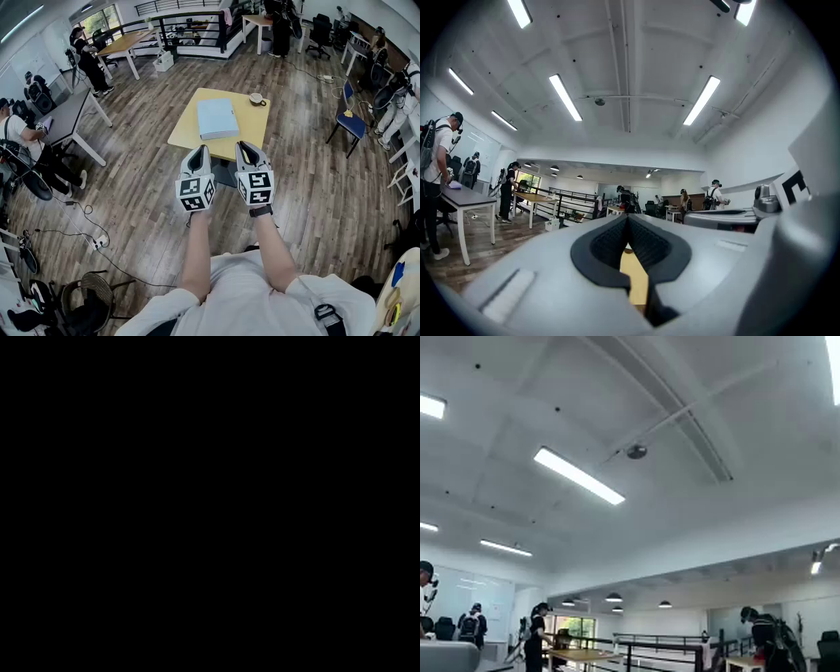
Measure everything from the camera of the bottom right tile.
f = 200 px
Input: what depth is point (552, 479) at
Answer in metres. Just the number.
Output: 3.672
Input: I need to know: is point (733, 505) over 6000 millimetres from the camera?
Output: No.
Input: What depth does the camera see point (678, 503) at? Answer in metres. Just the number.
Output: 3.741
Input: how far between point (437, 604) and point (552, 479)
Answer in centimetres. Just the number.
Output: 407.8
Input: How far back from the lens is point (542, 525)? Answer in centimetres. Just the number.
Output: 495.1
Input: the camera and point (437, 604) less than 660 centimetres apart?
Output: Yes.
